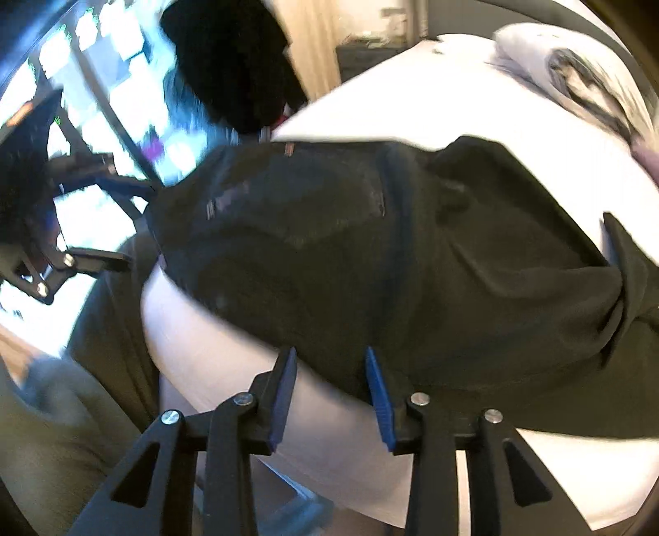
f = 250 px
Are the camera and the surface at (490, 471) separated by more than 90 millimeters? no
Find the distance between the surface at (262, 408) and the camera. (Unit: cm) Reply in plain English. The surface at (262, 408) has a depth from the camera of 7.6 centimeters.
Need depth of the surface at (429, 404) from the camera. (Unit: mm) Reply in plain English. The camera is separated from the surface at (429, 404) by 74 millimeters.
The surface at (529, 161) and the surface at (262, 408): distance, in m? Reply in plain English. distance from the surface at (529, 161) to the surface at (262, 408) is roughly 0.433 meters
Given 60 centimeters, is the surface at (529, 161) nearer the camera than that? yes
